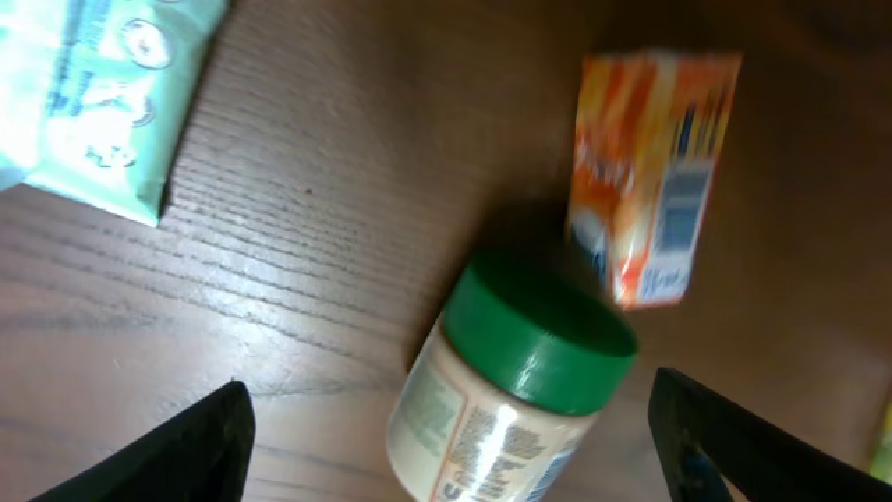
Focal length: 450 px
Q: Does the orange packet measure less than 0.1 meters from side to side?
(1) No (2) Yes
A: 2
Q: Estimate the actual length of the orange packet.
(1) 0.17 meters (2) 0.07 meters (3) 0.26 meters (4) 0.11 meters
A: 2
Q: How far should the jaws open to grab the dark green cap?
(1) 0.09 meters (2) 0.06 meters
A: 2
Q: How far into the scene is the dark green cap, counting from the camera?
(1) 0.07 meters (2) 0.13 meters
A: 2
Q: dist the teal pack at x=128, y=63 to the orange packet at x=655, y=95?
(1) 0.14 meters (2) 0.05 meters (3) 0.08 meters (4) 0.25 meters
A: 1
